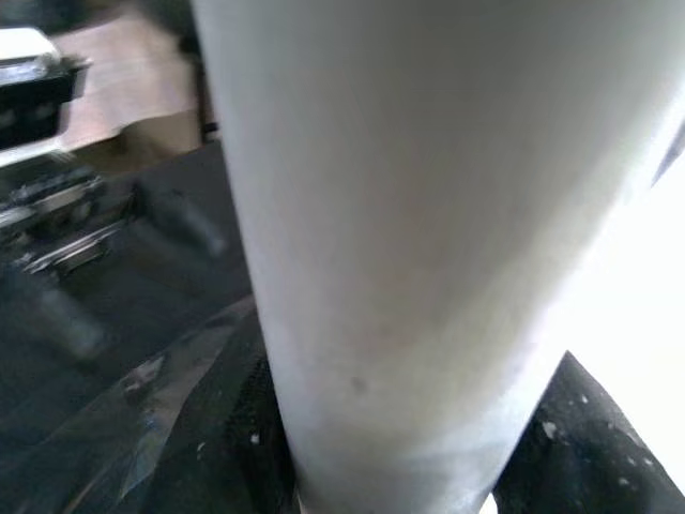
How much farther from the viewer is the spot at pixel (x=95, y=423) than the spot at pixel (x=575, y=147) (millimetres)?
181 mm

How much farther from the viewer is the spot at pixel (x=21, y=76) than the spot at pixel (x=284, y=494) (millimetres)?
116 mm

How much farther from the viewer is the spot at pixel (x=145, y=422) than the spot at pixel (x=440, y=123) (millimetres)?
183 mm

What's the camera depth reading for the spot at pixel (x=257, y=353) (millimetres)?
69 mm

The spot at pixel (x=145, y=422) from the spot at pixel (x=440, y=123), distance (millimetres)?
234 mm

